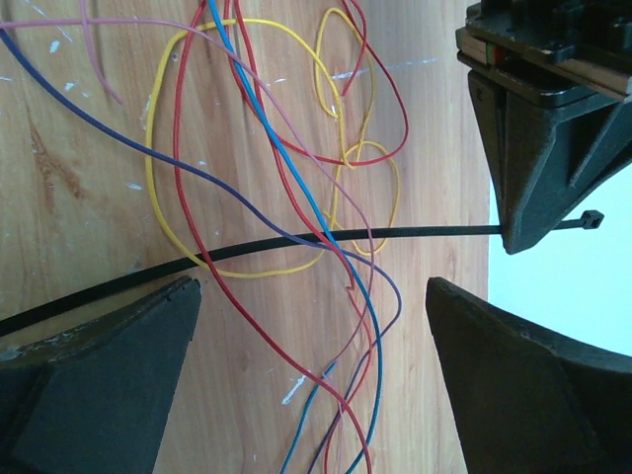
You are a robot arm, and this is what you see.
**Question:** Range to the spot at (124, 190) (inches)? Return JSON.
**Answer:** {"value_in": 5.1}

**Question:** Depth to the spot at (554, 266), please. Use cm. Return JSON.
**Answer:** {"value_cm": 50.6}

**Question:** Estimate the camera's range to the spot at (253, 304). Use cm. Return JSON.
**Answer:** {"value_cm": 18.3}

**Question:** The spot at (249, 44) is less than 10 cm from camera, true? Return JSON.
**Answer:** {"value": false}

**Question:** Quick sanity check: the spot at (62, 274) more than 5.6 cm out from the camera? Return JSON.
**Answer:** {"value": true}

